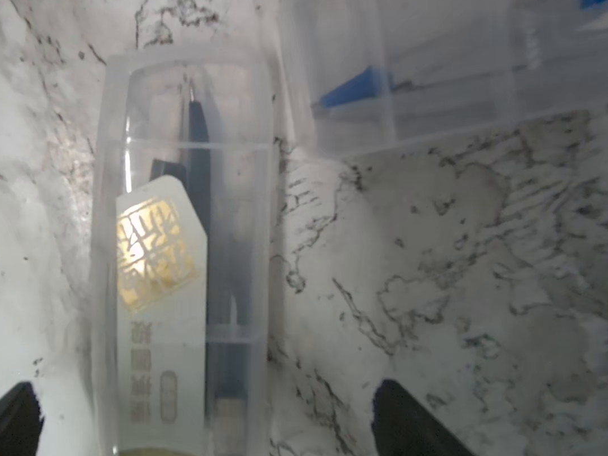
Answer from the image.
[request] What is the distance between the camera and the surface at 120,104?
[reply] 95 mm
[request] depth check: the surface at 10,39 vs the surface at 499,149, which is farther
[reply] the surface at 499,149
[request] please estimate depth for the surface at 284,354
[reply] 116 mm
